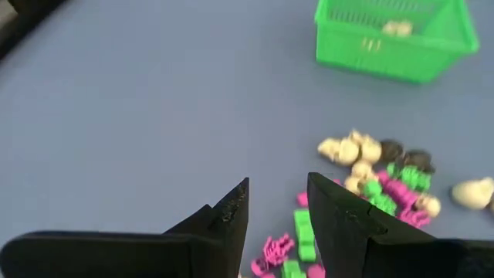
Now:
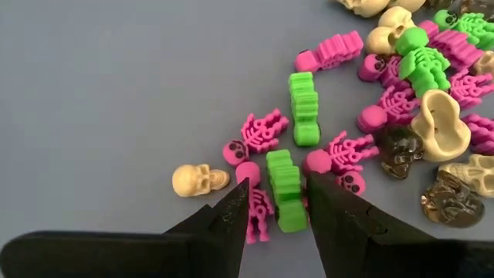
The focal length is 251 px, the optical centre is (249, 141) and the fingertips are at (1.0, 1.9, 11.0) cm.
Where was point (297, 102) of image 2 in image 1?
[300, 231]
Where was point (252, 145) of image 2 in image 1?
[271, 262]
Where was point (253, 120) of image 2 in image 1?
[271, 242]
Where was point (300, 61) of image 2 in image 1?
[300, 199]
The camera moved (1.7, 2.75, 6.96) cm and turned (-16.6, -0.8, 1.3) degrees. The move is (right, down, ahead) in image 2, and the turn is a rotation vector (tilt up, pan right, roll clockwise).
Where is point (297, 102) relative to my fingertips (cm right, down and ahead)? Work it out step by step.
In image 1: (300, 231)
Lens distortion: small
Without the rotation = (300, 231) rotated by (16.6, 0.8, -1.3) degrees = (302, 154)
Disparity in y = 154 - 102 = 52 px
Pixels from centre = 154 - 141 = 13 px
Depth = (focal length × move down - pixels from centre × move ahead) / disparity = (251 × 2.75 - 13 × 6.96) / 52 = (690.25 - 90.48) / 52 = 599.77 / 52 = 11.5 cm
Right of the camera = (x - centre x) × depth / focal length = (297 - 249) × 11.5 / 251 = 2.2 cm
Down from the camera = (y - centre y) × depth / focal length = (102 - 141) × 11.5 / 251 = -1.8 cm
From the fingertips = (right, down, depth) - fingertips = (2.2, -1.8, 11.5) - (1.0, 1.9, 11.0) = (1.2, -3.7, 0.5) cm
Between the fingers? no
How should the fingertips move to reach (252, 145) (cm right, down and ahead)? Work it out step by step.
In image 1: (271, 262)
Lens distortion: small
Without the rotation = (271, 262) rotated by (16.6, 0.8, -1.3) degrees = (274, 181)
Disparity in y = 181 - 145 = 36 px
Pixels from centre = 181 - 141 = 40 px
Depth = (focal length × move down - pixels from centre × move ahead) / disparity = (251 × 2.75 - 40 × 6.96) / 36 = (690.25 - 278.4) / 36 = 411.85 / 36 = 11.4 cm
Right of the camera = (x - centre x) × depth / focal length = (252 - 249) × 11.4 / 251 = 0.1 cm
Down from the camera = (y - centre y) × depth / focal length = (145 - 141) × 11.4 / 251 = 0.2 cm
From the fingertips = (right, down, depth) - fingertips = (0.1, 0.2, 11.4) - (1.0, 1.9, 11.0) = (-0.9, -1.7, 0.4) cm
Between the fingers? maybe
